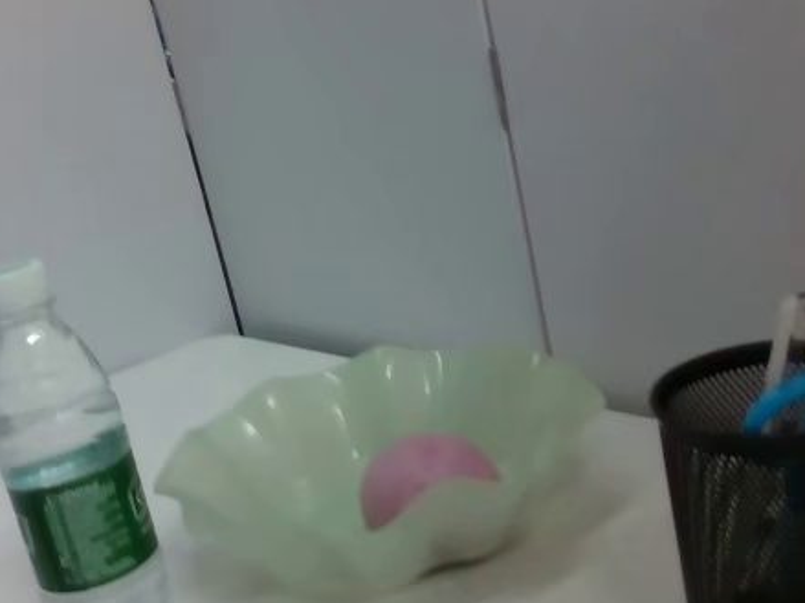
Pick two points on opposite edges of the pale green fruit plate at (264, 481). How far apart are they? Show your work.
Physical span ≈ 19.9 cm
Edges: (187, 529), (603, 400)
Apparent span = √((603 - 187)² + (529 - 400)²) = 436 px
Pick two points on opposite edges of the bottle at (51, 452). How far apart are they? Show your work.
Physical span ≈ 5.6 cm
Edges: (1, 467), (125, 432)
Apparent span = √((125 - 1)² + (467 - 432)²) = 129 px
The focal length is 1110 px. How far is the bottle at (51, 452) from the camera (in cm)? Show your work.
Depth = focal length × physical span / apparent span = 1110 × 5.6 / 129 = 48.2 cm
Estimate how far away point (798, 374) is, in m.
0.331
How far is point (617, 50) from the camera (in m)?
0.552
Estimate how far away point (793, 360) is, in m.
0.326
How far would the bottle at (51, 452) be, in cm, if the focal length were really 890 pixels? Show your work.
Depth = focal length × physical span / apparent span = 890 × 5.6 / 129 = 38.6 cm
